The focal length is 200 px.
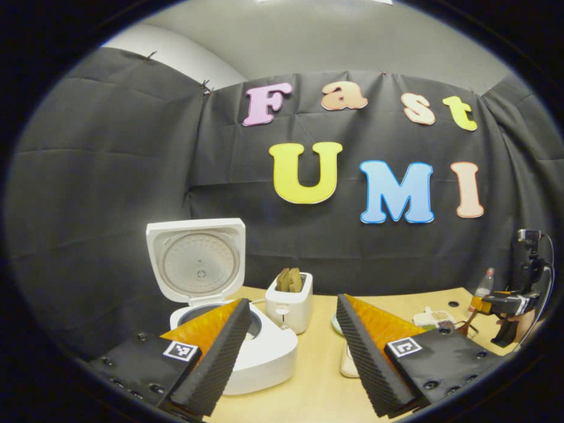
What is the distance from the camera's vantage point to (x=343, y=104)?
2.935 feet

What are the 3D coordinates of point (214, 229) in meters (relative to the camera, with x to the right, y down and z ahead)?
(-0.175, 0.052, 0.479)

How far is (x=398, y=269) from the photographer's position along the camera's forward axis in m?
0.799

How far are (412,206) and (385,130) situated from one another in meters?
0.459

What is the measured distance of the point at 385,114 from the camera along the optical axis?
0.796 m

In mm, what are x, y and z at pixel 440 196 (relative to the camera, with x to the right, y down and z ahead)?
(785, -90, 713)

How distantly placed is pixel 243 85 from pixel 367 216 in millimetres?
1302

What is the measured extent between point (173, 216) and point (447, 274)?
159.6 cm

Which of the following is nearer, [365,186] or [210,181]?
[365,186]

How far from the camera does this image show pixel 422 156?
74.4cm

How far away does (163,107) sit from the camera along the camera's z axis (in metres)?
0.861

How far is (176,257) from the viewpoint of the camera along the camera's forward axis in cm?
43.2

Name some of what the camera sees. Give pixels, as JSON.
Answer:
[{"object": "white rice cooker", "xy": [263, 349]}, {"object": "clear rice container", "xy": [347, 363]}]

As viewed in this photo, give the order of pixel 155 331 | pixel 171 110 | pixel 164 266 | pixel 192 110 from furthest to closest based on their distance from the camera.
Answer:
pixel 192 110, pixel 171 110, pixel 155 331, pixel 164 266

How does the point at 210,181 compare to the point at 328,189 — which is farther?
the point at 210,181

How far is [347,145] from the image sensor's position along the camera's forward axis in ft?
2.907

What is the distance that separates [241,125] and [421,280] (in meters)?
1.444

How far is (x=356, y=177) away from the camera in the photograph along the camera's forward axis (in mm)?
876
